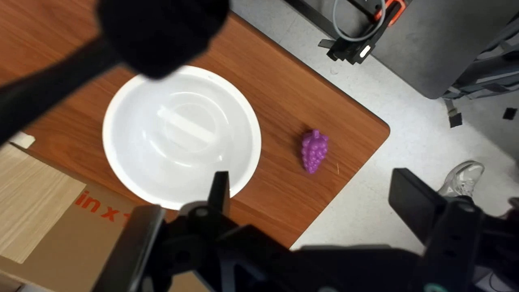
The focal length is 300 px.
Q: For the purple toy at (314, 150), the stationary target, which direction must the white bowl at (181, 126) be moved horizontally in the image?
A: right
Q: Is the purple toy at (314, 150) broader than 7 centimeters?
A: no
